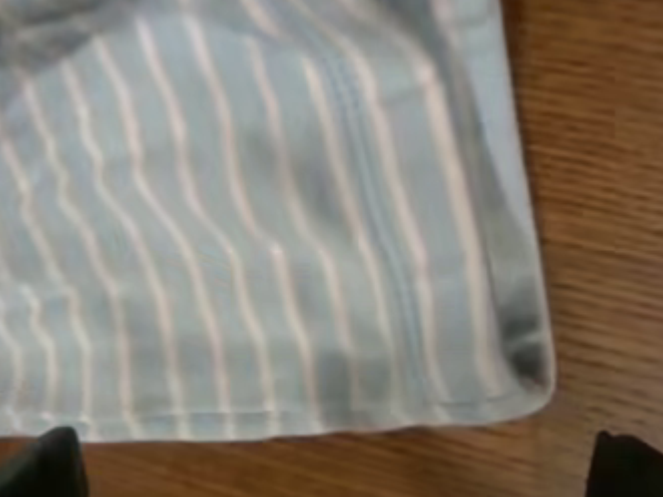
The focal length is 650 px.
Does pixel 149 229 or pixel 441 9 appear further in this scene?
pixel 149 229

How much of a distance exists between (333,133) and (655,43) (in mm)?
61

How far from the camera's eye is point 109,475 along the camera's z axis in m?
0.164

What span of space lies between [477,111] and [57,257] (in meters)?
0.098

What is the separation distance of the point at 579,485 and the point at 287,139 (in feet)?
0.318

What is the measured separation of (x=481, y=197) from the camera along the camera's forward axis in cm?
12.5

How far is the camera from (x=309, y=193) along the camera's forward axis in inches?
5.21

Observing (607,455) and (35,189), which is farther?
(35,189)

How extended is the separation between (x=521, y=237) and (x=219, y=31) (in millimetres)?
72

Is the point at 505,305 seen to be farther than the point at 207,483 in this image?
No

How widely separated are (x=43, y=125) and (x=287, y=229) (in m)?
0.057

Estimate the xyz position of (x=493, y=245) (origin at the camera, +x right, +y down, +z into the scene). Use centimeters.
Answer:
(3.2, -0.1, 12.8)

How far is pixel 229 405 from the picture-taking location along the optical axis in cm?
15.1

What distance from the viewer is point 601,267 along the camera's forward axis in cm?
12.5

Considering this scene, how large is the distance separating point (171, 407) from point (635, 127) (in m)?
0.117

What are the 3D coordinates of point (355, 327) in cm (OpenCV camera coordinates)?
(0.5, 1.7, 13.8)

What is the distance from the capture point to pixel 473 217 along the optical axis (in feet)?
0.415

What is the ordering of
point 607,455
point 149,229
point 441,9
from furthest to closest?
1. point 149,229
2. point 441,9
3. point 607,455

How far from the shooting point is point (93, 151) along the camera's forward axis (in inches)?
5.48

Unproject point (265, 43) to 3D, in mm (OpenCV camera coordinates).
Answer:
(-13, -40, 125)

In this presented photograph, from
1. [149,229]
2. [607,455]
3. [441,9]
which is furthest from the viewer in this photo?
[149,229]

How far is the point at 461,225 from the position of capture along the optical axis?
12.7 cm

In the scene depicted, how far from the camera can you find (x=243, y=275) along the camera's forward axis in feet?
0.462
